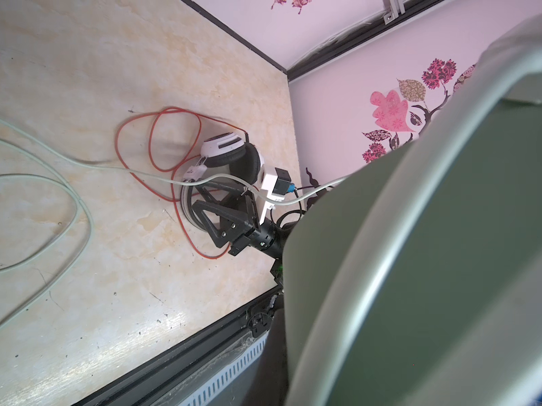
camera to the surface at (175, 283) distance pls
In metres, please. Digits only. 0.463
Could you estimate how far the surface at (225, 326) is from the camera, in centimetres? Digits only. 53.7
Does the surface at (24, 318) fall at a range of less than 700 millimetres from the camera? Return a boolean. True
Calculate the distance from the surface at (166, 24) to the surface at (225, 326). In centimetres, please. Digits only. 64.2
